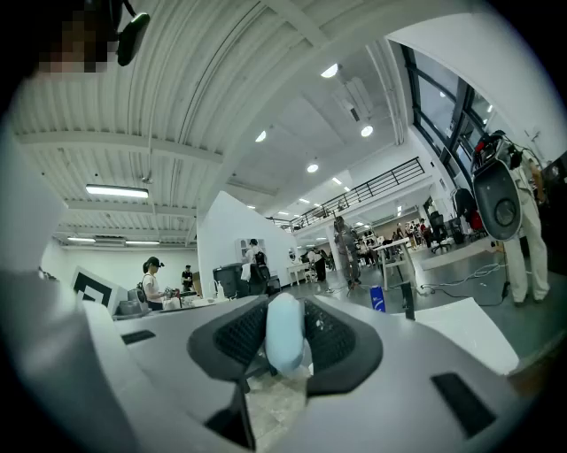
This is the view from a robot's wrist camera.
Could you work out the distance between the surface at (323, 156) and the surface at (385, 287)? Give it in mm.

6228 mm

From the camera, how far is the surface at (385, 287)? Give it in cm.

184.4 cm

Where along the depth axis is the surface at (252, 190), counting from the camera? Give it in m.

7.522 m

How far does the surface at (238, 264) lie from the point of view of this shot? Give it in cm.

247.3 cm

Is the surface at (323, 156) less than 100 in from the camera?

no

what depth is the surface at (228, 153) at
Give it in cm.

160.2 cm

